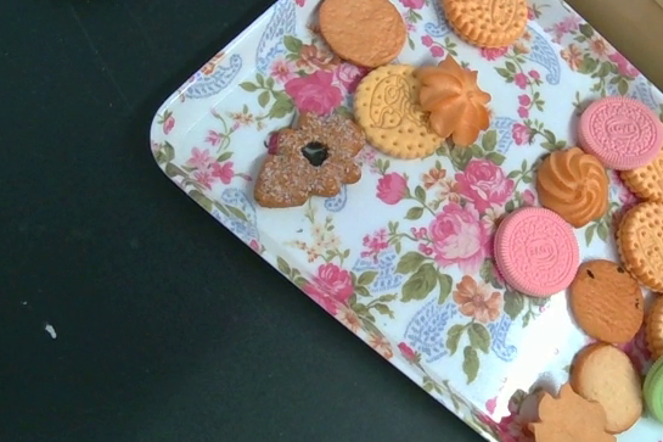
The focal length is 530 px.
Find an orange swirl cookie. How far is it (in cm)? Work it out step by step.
Location: (571, 172)
Opposite edges: (542, 163), (607, 208)
Size in pixels = sqrt((607 - 542)**2 + (208 - 163)**2) = 79 px
Actual size ~ 4.2 cm
Depth = focal length * actual size / size in pixels = 530 * 4.2 / 79 = 28.2 cm
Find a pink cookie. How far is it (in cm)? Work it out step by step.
Location: (622, 126)
Opposite edges: (588, 107), (654, 158)
Size in pixels = sqrt((654 - 588)**2 + (158 - 107)**2) = 83 px
Actual size ~ 4.5 cm
Depth = focal length * actual size / size in pixels = 530 * 4.5 / 83 = 28.7 cm
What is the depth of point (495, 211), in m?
0.263
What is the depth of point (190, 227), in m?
0.221
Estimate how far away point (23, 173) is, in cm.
20.7
